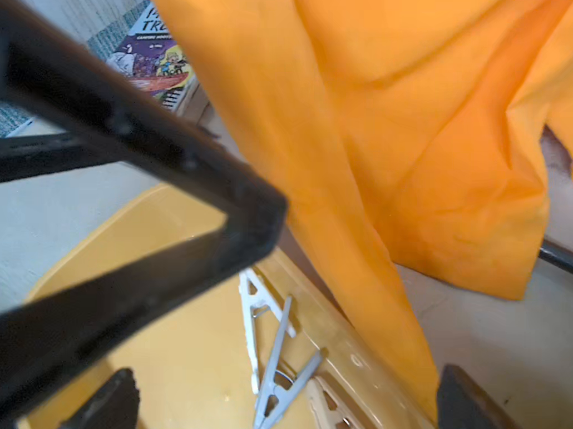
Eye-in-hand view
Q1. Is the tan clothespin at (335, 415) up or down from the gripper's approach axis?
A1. down

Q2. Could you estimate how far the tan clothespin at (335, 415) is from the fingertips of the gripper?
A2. approximately 0.162 m

